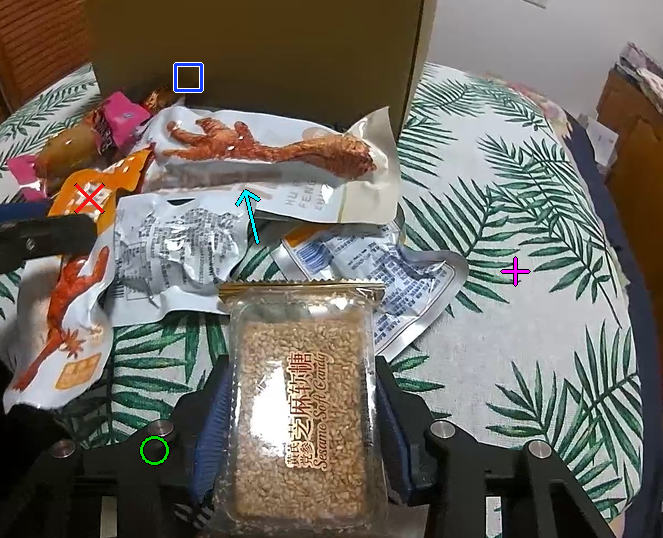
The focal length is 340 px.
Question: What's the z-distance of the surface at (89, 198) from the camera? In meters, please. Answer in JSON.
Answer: {"result_m": 0.152}

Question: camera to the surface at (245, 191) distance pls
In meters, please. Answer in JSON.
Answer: {"result_m": 0.162}

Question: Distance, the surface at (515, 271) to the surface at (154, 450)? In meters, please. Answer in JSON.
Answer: {"result_m": 0.180}

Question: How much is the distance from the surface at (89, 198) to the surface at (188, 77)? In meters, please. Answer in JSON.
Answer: {"result_m": 0.141}

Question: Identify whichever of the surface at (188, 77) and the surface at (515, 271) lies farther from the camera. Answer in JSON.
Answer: {"result": "surface at (188, 77)"}

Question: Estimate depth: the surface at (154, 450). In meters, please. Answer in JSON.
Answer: {"result_m": 0.062}

